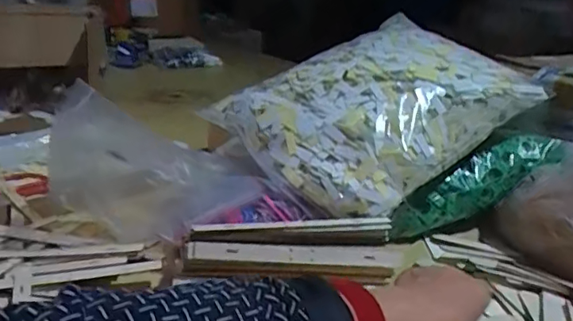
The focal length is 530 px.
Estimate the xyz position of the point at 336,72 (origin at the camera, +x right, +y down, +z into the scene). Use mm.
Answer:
(61, -106, 643)

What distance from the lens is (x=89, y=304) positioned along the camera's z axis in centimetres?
27.4

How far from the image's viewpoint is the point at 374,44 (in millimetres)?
664

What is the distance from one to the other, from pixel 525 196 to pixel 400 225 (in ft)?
0.49

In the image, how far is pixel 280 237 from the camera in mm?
507

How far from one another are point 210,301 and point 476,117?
1.442 feet

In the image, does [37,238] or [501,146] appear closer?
[37,238]

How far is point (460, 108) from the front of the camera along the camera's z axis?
24.47 inches

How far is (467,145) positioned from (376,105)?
0.405 feet

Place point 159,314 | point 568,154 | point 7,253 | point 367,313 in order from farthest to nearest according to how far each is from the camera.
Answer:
point 568,154
point 7,253
point 367,313
point 159,314

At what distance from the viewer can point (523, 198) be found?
2.062 feet

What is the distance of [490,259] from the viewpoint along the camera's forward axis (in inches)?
23.42

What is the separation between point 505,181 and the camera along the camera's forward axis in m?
0.67

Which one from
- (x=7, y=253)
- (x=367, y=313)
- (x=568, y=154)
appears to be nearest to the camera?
(x=367, y=313)

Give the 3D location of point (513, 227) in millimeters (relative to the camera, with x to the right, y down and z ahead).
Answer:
(266, 79, 627)

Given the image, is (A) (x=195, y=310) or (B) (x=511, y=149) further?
(B) (x=511, y=149)

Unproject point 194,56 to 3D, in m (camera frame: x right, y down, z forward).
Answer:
(-0.285, -0.320, 1.648)

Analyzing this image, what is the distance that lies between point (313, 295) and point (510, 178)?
426 mm

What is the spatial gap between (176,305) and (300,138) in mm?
324

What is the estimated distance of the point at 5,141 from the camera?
2.917 ft

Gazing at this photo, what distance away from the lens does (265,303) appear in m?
0.32

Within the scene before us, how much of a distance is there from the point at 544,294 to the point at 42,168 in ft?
2.25

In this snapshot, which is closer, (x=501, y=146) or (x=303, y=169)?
(x=303, y=169)
